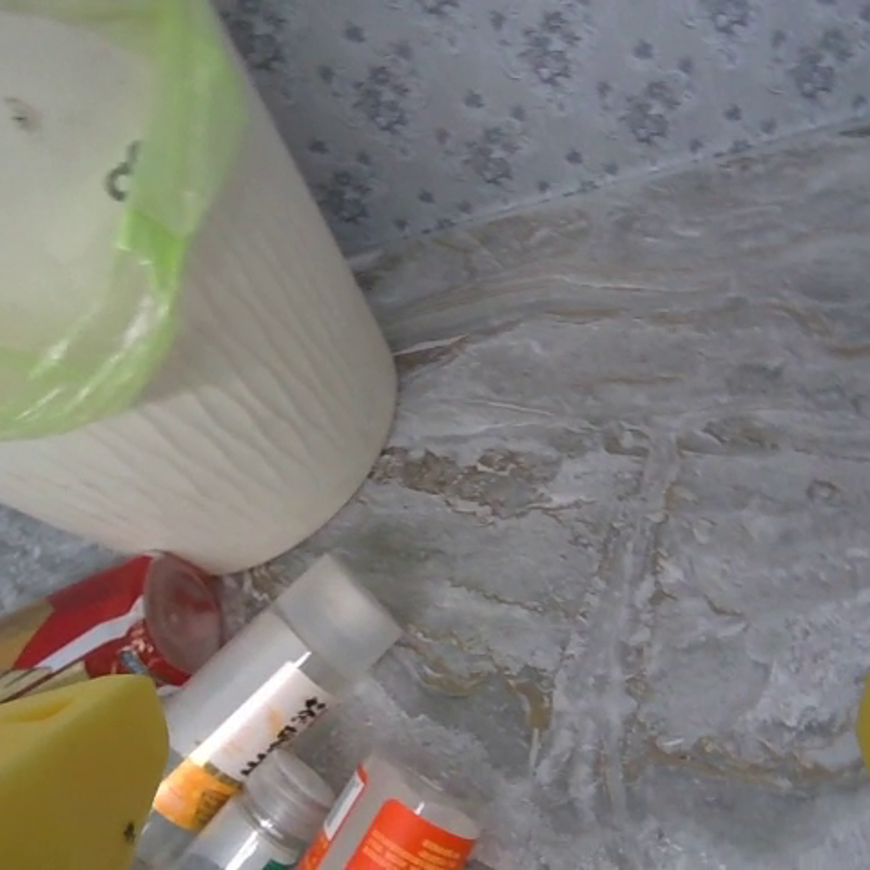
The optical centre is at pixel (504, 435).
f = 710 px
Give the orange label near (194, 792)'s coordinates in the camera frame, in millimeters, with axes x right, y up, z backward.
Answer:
(-137, -158, -311)
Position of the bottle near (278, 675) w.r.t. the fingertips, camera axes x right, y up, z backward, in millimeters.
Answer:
(-106, -75, -233)
